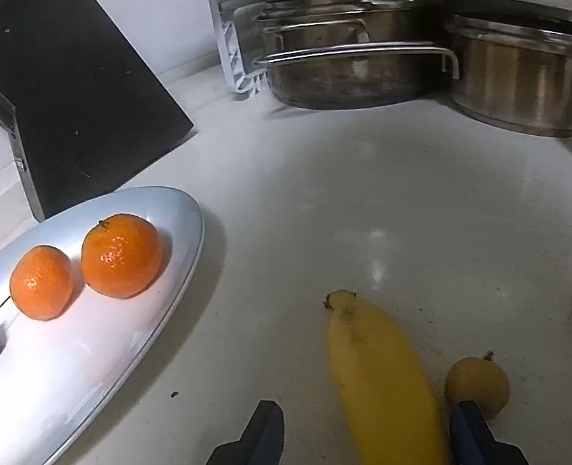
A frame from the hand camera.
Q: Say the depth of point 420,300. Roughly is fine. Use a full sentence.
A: The distance from the camera to point 420,300 comes out to 17 centimetres.
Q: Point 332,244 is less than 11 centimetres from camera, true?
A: no
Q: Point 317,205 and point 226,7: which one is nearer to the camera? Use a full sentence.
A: Comparing point 317,205 and point 226,7, the smaller distance from the camera belongs to point 317,205.
